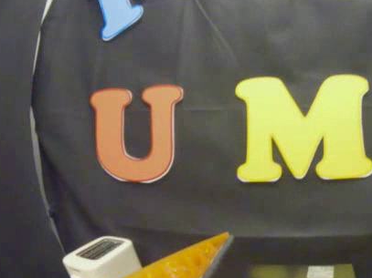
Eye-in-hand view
Prompt: camera to point column 328, row 229 distance pls
a. 65.3 cm
b. 8.1 cm
c. 32.6 cm
d. 16.3 cm
Response: a.

Prompt: Tell me if point column 345, row 156 is nearer to the camera than 100 cm.
a. Yes
b. No
Response: a.

Prompt: Estimate the distance that separates point column 261, row 81 and point column 144, row 36.
a. 42.5 cm
b. 91.7 cm
Response: a.

Prompt: What is the distance between the camera and point column 144, row 36?
a. 20.9 cm
b. 54.8 cm
c. 33.9 cm
d. 88.7 cm
Response: d.

Prompt: Using depth, how far is point column 128, row 241 from point column 328, row 229?
a. 147.5 cm
b. 91.0 cm
c. 56.1 cm
Response: c.

Prompt: Point column 261, row 81 — depth?
a. 75.0 cm
b. 219.4 cm
c. 43.8 cm
d. 128.3 cm
Response: a.

